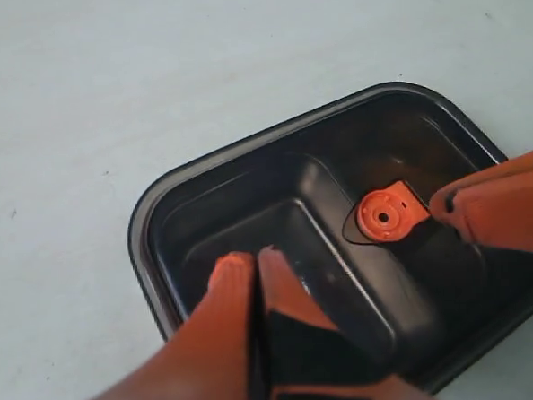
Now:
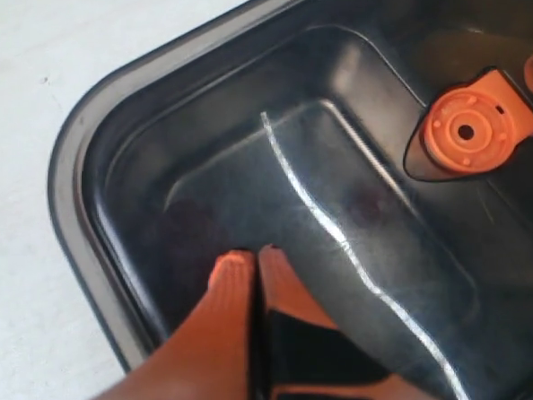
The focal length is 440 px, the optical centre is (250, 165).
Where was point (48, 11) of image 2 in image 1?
[113, 128]
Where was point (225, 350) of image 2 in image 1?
on the gripper
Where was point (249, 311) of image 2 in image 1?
on the gripper
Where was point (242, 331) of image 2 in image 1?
on the gripper
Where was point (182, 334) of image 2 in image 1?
on the gripper
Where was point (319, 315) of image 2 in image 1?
on the gripper
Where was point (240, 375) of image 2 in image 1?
on the gripper
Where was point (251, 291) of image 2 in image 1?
on the gripper
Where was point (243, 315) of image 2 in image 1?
on the gripper
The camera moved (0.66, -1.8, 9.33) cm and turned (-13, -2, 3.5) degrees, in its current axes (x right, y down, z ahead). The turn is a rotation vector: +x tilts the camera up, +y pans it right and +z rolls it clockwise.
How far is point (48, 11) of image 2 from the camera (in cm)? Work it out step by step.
Same point in image 1: (113, 128)
Lens distortion: small
Without the rotation = (113, 128) rotated by (13, 2, -3.5) degrees = (119, 33)
Disparity in x = 119 − 48 = 71 px
Pixels from centre = 119 − 250 = -131 px
Depth = (focal length × move right − pixels from centre × move ahead) / disparity = (440 × 0.66 − (-131) × 9.33) / 71 = (290.4 − (-1222.23)) / 71 = 1512.63 / 71 = 21.3 cm
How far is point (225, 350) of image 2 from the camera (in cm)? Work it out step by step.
Same point in image 1: it moves with the camera, so can't triangulate
Depth ≈ 7.2 cm
